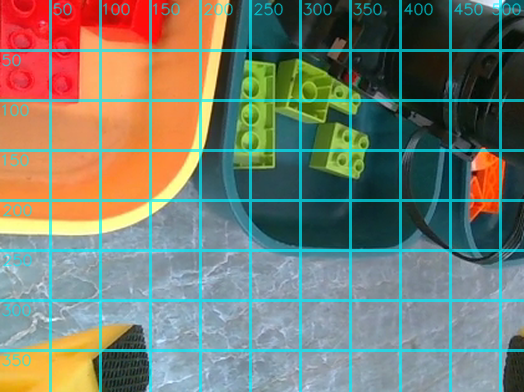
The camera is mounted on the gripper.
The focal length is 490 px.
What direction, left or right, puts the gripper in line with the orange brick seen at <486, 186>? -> right
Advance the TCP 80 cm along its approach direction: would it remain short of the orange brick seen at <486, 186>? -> nope
